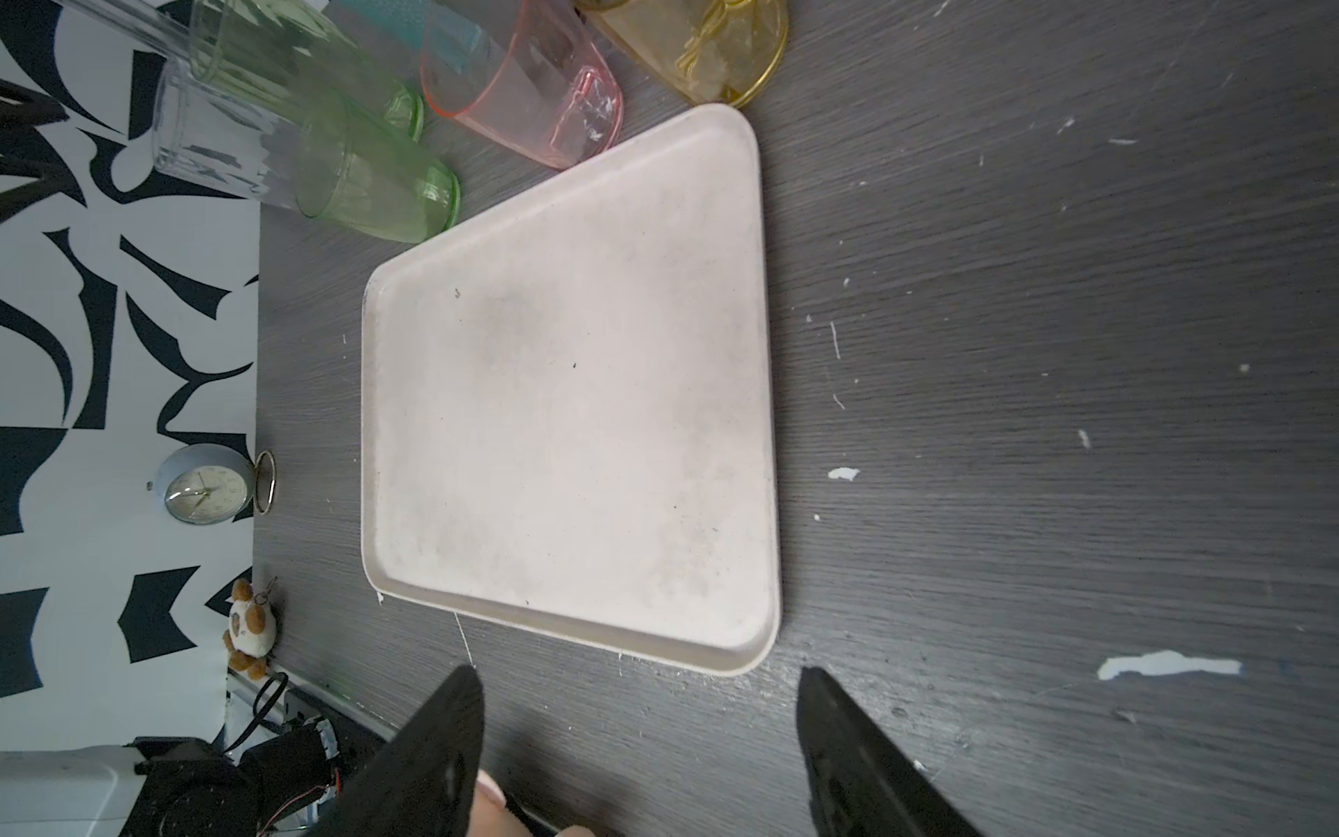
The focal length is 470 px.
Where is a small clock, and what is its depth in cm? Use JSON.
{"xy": [206, 475], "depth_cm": 52.2}
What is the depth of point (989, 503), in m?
0.181
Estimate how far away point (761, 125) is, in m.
0.240
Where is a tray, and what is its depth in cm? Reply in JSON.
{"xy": [569, 472], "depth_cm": 30.0}
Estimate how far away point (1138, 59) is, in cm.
16.3
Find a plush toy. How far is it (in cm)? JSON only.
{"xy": [248, 637], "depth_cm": 51.5}
